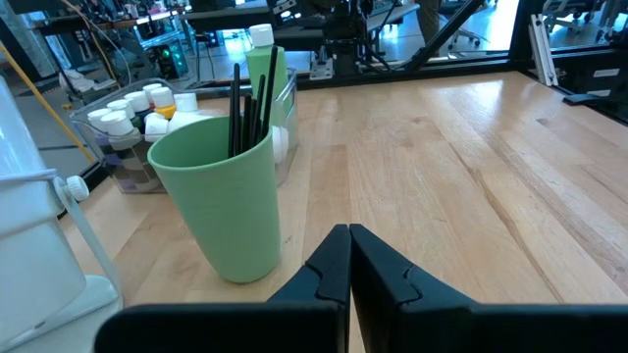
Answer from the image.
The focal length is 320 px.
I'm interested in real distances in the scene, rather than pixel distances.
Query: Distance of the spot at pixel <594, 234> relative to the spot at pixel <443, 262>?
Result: roughly 13.6 centimetres
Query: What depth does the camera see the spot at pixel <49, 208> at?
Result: roughly 19.5 centimetres
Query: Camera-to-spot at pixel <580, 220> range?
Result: roughly 28.8 centimetres
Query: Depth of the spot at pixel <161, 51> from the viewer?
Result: roughly 444.6 centimetres
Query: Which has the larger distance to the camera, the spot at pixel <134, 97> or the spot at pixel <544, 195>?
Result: the spot at pixel <134, 97>
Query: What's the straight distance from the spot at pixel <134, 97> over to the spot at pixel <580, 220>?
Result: roughly 53.3 centimetres
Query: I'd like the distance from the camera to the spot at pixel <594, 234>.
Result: roughly 27.2 centimetres
